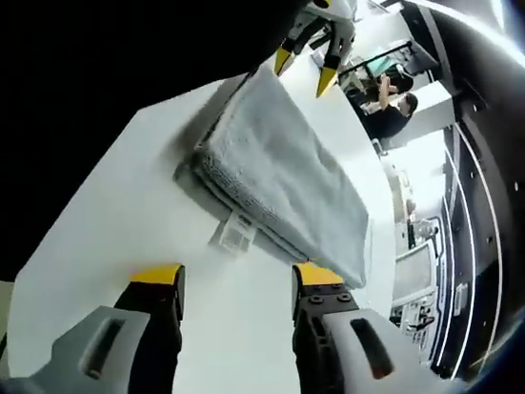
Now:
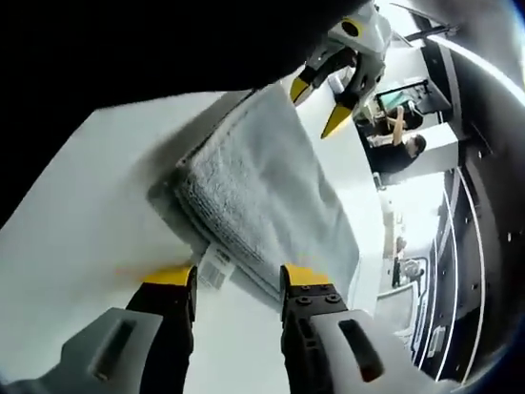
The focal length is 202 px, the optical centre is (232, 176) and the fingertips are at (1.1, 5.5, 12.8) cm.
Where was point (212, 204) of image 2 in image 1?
[230, 174]
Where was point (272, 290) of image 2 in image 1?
[291, 248]
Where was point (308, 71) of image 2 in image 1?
[288, 41]
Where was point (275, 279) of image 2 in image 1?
[292, 237]
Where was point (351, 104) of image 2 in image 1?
[334, 65]
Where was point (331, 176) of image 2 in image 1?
[328, 145]
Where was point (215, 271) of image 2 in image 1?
[239, 236]
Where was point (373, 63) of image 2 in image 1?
[346, 28]
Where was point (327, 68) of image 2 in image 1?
[304, 37]
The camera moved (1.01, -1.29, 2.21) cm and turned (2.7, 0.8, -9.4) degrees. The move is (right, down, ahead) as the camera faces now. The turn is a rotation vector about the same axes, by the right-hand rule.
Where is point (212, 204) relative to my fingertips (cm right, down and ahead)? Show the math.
In image 1: (230, 174)
Lens distortion: small
Corrected for the turn = (230, 174) rotated by (-2.7, -0.8, 9.4) degrees = (227, 183)
Disparity in y = 183 - 204 = -21 px
Pixels from centre = 183 - 176 = 7 px
Depth = (focal length * move down - pixels from centre * move ahead) / disparity = (202 * (-1.29) - 7 * 2.21) / (-21) = (-260.58 - 15.47) / (-21) = -276.05 / (-21) = 13.1 cm
Right of the camera = (x - centre x) * depth / focal length = (212 - 232) * 13.1 / 202 = -1.3 cm
Down from the camera = (y - centre y) * depth / focal length = (204 - 176) * 13.1 / 202 = 1.8 cm
Offset = (right, down, depth) - fingertips = (-1.3, 1.8, 13.1) - (1.1, 5.5, 12.8) = (-2.4, -3.7, 0.3) cm
Would the fingertips close on that exact spot? no
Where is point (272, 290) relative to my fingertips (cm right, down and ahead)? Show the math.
In image 1: (291, 248)
Lens distortion: too large to triangulate
Depth by eye ≈ 16.2 cm
Right of the camera ≈ 3.8 cm
Down from the camera ≈ 10.5 cm
Offset = (right, down, depth) - fingertips = (3.8, 10.5, 16.2) - (1.1, 5.5, 12.8) = (2.7, 5.0, 3.4) cm
Would the fingertips close on that exact spot? no
